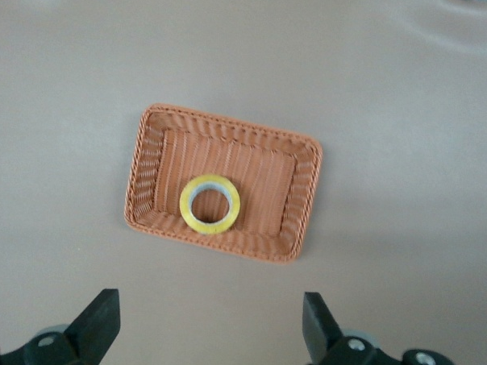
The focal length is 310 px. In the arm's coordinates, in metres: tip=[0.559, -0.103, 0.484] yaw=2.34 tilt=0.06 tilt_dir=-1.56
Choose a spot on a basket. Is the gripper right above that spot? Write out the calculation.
Basket: at (183, 143)
Spot straight below the gripper: (235, 217)
Error right in the image ≈ -0.093 m
Error up in the image ≈ 0.132 m
Image right, in the arm's axes = (cos(yaw), sin(yaw)) = (cos(2.34), sin(2.34)) = (-0.696, 0.718)
Image up, in the arm's axes = (-sin(yaw), cos(yaw)) = (-0.718, -0.696)
Move = error right × image right + error up × image up = -0.093 × (-0.696, 0.718) + 0.132 × (-0.718, -0.696) = (-0.030, -0.159) m
Target = tip + move = (0.559, -0.103) + (-0.030, -0.159) = (0.529, -0.262) m
Distance to move = √((-0.030)² + (-0.159)²) = 0.162 m
Lined up (within 0.02 m)? 0.162 ≥ 0.02, so no
